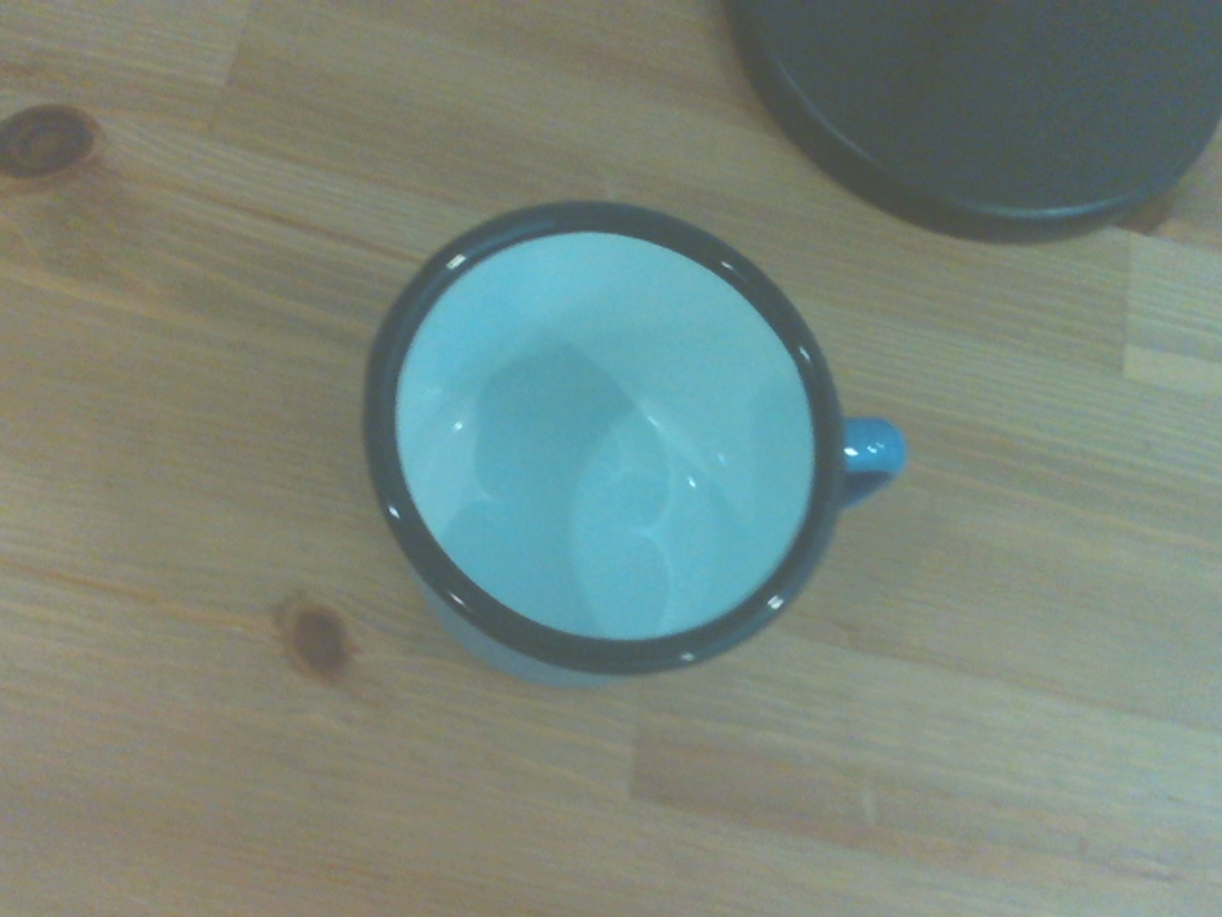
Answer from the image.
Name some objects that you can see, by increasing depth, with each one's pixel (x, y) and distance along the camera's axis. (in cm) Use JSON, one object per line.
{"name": "blue enamel mug", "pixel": [602, 442], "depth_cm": 28.4}
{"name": "black round base", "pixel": [982, 119], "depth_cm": 32.5}

